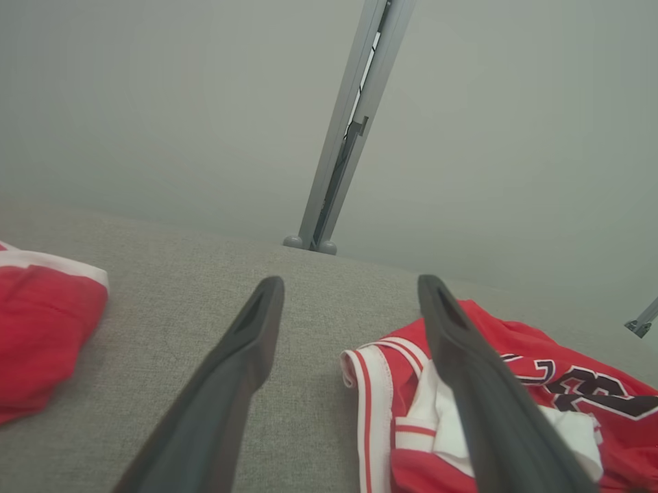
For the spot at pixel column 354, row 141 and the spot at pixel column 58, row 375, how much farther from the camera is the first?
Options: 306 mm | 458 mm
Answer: 458 mm
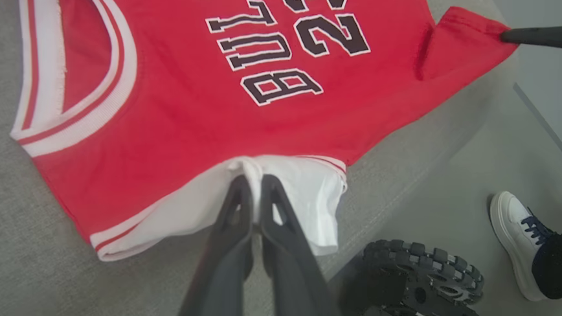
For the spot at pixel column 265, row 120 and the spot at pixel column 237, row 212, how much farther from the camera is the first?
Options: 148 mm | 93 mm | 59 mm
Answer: 148 mm
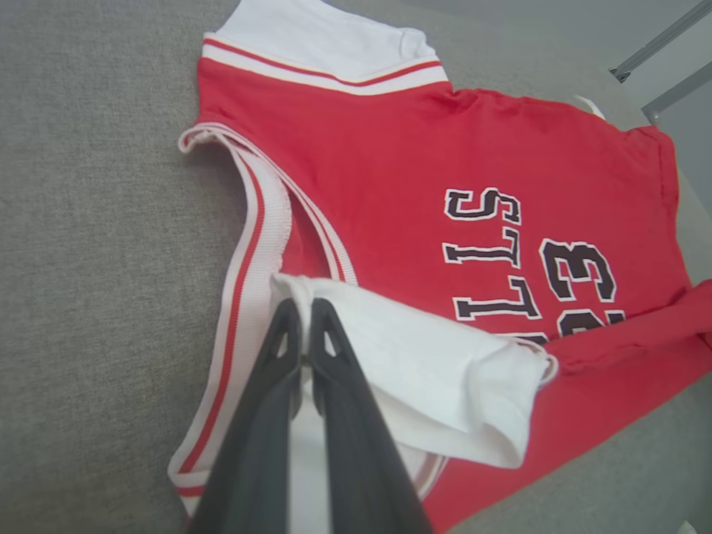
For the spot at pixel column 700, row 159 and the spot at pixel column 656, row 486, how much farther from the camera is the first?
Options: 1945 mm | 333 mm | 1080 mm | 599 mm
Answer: 599 mm
